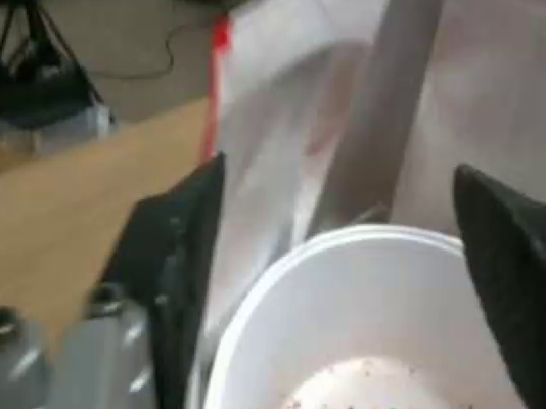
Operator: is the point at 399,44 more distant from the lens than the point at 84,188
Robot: No.
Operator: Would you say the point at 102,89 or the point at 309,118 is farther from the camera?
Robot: The point at 102,89.
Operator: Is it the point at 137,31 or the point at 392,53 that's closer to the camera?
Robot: The point at 392,53.
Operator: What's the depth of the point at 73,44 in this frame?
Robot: 244.1 cm.
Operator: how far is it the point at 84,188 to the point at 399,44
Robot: 38.9 cm.
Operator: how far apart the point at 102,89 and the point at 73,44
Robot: 34.8 cm.
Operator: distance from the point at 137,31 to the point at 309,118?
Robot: 247.0 cm.
